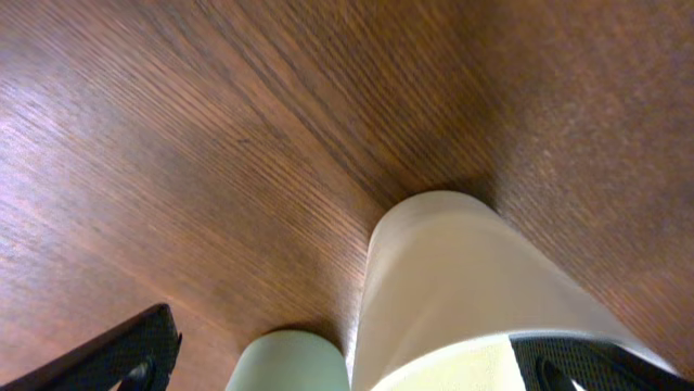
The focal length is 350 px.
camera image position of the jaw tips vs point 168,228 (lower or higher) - lower
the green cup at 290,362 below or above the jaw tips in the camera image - below
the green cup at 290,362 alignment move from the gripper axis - 0.03m left; 0.07m down
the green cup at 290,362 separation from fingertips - 0.08m
